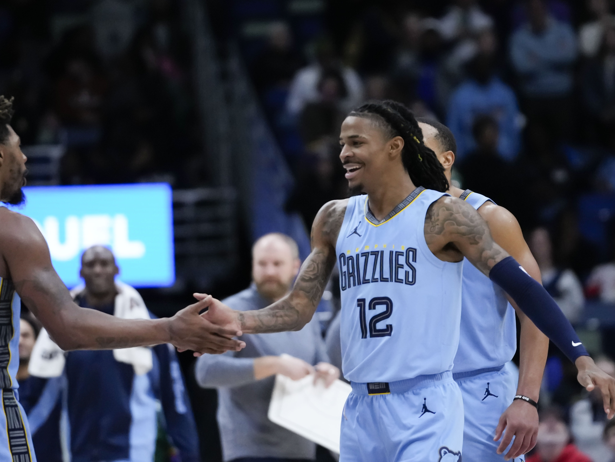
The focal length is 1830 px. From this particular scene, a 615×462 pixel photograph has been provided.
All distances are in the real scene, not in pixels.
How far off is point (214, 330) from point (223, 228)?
14.9 meters

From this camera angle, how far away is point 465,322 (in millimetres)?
8464

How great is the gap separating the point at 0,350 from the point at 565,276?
1132 cm

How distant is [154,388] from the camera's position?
38.0ft

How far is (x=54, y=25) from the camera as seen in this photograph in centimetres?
3031

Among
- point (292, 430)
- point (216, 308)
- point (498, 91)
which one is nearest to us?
point (216, 308)

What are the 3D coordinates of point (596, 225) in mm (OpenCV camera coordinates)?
(3378, -59, 21416)

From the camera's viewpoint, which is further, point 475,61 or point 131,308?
point 475,61

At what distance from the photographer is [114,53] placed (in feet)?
92.0

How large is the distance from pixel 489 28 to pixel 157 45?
5721 millimetres

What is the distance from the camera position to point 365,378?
290 inches

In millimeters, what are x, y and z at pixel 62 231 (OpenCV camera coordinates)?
(-2698, 7, 20205)

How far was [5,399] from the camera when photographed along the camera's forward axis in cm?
686

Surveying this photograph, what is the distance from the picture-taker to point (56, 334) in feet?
22.9

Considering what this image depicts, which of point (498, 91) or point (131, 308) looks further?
point (498, 91)

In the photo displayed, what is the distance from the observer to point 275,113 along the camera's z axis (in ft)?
84.3

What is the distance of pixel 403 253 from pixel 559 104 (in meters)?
15.9

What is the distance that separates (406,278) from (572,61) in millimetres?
16443

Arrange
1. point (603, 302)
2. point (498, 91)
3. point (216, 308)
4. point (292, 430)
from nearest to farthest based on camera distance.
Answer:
point (216, 308) → point (292, 430) → point (603, 302) → point (498, 91)

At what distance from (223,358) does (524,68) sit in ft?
43.8

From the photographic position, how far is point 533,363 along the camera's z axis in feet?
26.5

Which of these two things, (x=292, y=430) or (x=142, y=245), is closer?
(x=292, y=430)

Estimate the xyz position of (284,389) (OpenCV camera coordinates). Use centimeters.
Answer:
(-13, 92, 1071)
